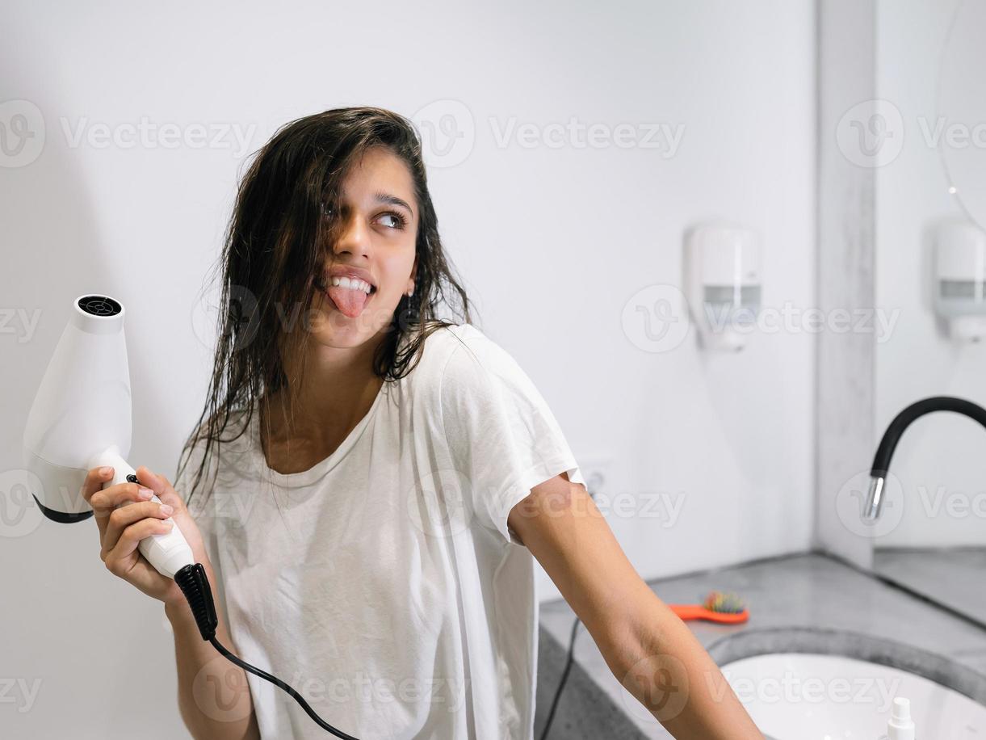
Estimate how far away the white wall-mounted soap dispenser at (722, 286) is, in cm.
125.1
